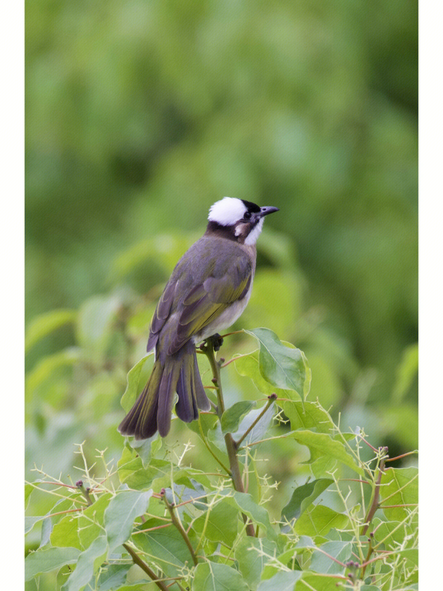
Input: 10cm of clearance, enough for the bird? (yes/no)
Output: yes
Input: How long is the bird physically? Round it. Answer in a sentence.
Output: Physically, the bird is about 20cm in length.
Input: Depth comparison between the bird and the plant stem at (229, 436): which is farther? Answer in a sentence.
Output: Of the bird and the plant stem at (229, 436), the one with the larger depth is the bird.
